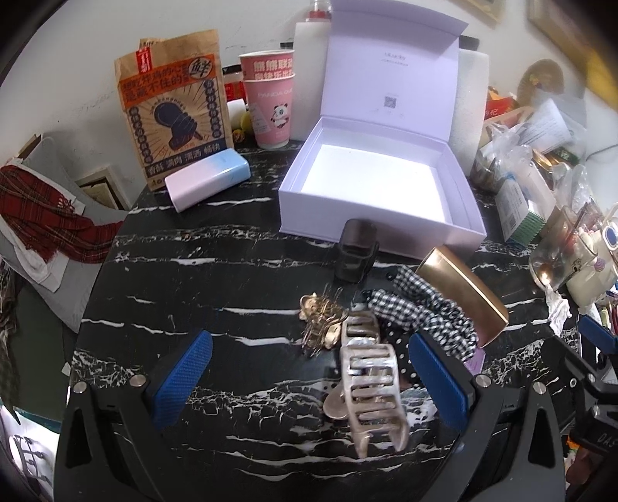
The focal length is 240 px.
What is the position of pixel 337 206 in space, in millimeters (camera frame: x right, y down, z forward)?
(28, -52, 222)

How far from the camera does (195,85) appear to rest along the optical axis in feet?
0.770

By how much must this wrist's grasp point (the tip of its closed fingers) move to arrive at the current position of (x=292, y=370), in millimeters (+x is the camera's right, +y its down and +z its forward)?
(-13, 57, 52)

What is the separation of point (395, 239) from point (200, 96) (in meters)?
0.326

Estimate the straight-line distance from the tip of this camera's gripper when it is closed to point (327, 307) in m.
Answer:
0.054

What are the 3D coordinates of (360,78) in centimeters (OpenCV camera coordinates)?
(8.6, -30.1, 29.8)

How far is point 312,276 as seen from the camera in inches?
9.35

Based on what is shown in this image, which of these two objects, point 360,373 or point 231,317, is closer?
point 360,373

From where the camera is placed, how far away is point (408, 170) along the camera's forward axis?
0.351 m

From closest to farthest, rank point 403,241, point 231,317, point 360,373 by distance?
point 360,373 < point 231,317 < point 403,241

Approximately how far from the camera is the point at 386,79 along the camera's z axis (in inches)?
11.33

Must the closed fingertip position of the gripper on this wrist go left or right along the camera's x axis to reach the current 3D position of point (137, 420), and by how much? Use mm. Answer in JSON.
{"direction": "left", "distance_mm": 49}

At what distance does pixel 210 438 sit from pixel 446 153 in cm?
48.4

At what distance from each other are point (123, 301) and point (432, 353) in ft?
0.968

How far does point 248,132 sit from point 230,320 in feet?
1.200

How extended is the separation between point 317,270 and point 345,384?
13.1 centimetres

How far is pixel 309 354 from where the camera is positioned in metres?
0.192

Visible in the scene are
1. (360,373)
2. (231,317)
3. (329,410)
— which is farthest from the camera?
(231,317)

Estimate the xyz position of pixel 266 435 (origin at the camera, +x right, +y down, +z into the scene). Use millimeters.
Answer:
(-33, 138, 149)

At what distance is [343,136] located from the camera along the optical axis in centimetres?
37.0

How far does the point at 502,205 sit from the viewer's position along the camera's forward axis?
0.296m

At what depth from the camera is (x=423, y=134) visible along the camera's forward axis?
32.5 centimetres

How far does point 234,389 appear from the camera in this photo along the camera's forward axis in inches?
6.71

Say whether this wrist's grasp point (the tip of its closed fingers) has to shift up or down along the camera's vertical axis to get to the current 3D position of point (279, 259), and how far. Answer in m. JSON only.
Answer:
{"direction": "up", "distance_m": 0.036}

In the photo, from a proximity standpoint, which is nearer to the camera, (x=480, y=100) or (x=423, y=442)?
(x=423, y=442)

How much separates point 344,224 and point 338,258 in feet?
0.148

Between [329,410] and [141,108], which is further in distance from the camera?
[141,108]
